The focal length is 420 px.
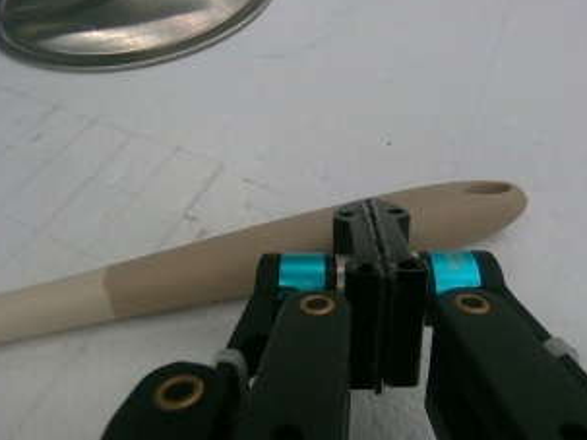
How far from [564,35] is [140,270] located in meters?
0.20

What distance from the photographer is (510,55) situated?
0.578ft

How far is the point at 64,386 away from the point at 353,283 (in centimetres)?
8.2

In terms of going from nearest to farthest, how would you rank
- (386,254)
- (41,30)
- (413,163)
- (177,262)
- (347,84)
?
1. (386,254)
2. (177,262)
3. (413,163)
4. (347,84)
5. (41,30)

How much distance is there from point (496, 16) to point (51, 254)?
212 millimetres

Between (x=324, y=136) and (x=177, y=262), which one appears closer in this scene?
(x=177, y=262)

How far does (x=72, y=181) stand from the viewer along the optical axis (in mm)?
149

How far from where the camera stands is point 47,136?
0.16 meters

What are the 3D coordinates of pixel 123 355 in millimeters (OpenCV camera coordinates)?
(-44, 35, 112)

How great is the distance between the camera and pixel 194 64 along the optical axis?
0.18 m

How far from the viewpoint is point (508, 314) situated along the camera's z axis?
62 millimetres

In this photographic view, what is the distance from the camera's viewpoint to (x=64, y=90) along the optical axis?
18.0 centimetres

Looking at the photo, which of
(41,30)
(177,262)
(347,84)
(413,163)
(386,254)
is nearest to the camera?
(386,254)

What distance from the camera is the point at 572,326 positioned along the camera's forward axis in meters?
0.11

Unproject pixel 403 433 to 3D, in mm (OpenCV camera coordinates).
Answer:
(26, 50, 96)

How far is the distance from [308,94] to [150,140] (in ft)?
0.21

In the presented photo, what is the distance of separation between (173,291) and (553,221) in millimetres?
115

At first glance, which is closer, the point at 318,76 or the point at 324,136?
the point at 324,136

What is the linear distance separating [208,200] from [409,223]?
74mm

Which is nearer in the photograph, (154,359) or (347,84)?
(154,359)

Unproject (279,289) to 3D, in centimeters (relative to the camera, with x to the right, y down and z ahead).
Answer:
(-0.2, 1.3, 7.7)

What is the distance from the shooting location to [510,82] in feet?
0.55

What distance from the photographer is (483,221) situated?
0.324 feet
